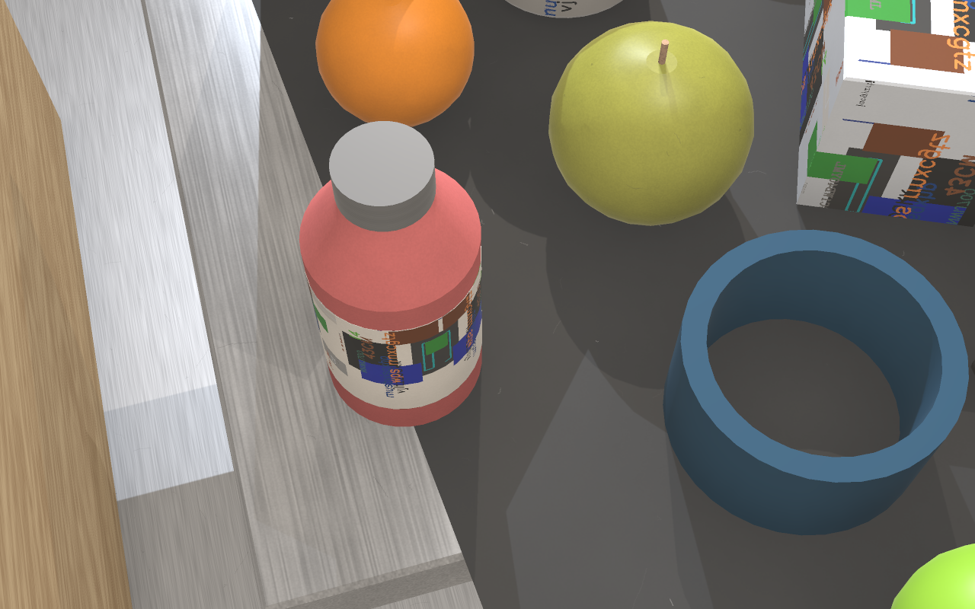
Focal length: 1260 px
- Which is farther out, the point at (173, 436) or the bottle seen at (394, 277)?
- the point at (173, 436)
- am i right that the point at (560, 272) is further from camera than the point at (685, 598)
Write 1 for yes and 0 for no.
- 1
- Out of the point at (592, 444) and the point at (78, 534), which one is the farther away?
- the point at (78, 534)
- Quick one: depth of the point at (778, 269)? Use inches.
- 17.2 in
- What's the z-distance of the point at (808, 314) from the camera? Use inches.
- 18.3 in
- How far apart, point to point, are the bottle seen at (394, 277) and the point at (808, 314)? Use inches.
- 6.8 in
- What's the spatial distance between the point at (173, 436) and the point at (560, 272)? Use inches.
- 34.2 in
